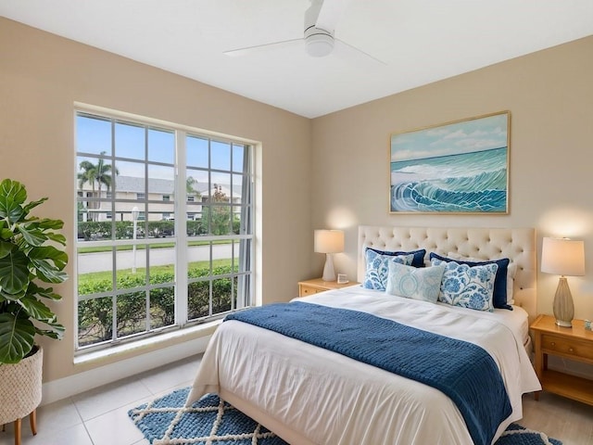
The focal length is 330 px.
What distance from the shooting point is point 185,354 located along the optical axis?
329 cm

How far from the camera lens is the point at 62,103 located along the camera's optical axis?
8.36 feet

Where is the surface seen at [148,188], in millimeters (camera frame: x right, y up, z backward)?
(-1420, 325, -3156)

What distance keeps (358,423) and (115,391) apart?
213cm

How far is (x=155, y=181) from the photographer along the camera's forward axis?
3207mm

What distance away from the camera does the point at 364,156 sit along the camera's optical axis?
400cm

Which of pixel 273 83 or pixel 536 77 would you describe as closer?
pixel 536 77

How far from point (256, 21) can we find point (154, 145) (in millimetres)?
1574

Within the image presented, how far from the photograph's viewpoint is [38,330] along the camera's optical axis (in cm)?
206

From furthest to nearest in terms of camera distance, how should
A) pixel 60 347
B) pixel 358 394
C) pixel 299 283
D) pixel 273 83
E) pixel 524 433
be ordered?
pixel 299 283 > pixel 273 83 > pixel 60 347 > pixel 524 433 > pixel 358 394

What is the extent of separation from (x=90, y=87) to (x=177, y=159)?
940mm

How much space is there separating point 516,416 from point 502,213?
171cm

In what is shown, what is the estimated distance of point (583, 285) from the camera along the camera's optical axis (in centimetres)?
262

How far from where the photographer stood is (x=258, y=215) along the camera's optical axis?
400cm

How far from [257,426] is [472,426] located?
52.9 inches

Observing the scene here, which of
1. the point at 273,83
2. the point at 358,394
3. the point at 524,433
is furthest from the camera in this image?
the point at 273,83

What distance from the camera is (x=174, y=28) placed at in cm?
241

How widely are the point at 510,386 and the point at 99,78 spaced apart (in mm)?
3674

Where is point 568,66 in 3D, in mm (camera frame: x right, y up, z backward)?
(2188, 1256, -2643)

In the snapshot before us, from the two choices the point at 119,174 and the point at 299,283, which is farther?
the point at 299,283

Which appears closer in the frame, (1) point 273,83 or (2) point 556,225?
(2) point 556,225

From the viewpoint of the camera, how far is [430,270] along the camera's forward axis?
2.86 meters

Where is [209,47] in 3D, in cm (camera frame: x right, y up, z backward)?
(-70, 142, -267)
